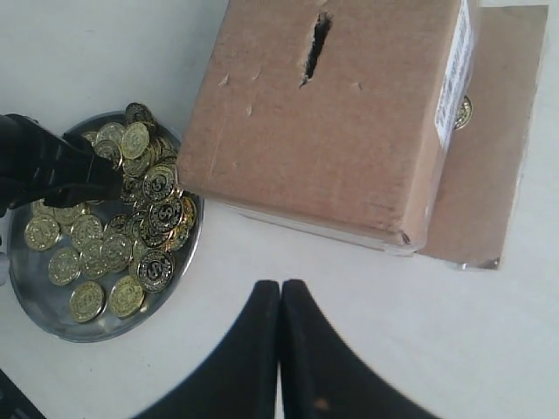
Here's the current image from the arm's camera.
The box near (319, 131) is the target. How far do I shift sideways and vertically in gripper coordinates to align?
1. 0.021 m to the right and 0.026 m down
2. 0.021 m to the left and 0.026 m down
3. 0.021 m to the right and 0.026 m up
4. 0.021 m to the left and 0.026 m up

3. 0.021 m to the right and 0.026 m up

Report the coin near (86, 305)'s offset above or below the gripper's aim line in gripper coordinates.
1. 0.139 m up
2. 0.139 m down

2. 0.139 m down

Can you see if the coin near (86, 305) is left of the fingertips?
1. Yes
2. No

1. Yes

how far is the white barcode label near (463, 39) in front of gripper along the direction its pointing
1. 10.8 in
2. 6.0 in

2. 6.0 in

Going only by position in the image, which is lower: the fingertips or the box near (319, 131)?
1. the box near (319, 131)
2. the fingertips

2. the fingertips

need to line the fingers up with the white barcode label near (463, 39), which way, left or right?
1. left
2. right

2. right

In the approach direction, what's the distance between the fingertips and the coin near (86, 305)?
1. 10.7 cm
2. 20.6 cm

2. 20.6 cm

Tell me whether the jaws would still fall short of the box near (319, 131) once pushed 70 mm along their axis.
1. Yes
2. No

1. Yes

